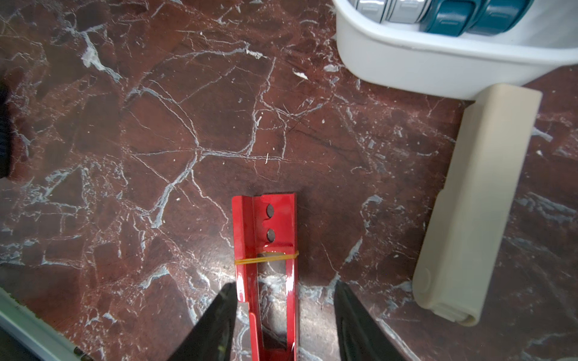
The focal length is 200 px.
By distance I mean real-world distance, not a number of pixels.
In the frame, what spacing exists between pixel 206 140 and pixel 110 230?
0.415 ft

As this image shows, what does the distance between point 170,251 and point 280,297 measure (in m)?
0.11

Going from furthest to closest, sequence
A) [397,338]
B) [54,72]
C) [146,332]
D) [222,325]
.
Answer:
[54,72], [146,332], [397,338], [222,325]

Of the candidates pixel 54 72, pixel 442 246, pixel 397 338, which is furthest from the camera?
pixel 54 72

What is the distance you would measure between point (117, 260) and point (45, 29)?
29.5 centimetres

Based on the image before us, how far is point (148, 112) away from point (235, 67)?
10.2 centimetres

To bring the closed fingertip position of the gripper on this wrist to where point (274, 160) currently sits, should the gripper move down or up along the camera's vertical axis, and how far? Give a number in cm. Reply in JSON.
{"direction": "up", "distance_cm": 6.6}

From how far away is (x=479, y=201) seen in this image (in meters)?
0.12

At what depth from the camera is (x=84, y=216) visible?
208mm

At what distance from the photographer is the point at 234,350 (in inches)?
6.53

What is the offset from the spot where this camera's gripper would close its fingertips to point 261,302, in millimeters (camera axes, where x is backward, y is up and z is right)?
(-72, -45, -19)

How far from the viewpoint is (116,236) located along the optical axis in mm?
199

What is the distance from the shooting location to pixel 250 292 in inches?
5.92

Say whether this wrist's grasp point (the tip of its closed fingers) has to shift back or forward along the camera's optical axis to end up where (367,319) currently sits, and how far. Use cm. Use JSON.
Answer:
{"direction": "back", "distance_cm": 2.4}

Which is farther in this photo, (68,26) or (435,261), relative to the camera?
(68,26)

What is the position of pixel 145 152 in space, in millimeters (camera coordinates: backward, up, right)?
(-206, 24, -141)

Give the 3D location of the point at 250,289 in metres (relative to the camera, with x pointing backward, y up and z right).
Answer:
(-0.151, -0.078, -0.025)

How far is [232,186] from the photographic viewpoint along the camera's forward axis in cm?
18.6

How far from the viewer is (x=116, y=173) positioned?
0.684 feet

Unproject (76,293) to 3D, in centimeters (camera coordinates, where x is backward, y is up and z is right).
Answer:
(-19.7, -10.5, -20.2)

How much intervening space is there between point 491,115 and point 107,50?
366 mm

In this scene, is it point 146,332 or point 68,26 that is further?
point 68,26

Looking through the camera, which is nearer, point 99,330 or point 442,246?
point 442,246

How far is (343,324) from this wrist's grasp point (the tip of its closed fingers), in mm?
27

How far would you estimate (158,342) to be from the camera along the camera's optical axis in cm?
17.7

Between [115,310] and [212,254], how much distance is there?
4.16 inches

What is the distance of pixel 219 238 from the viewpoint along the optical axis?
0.18m
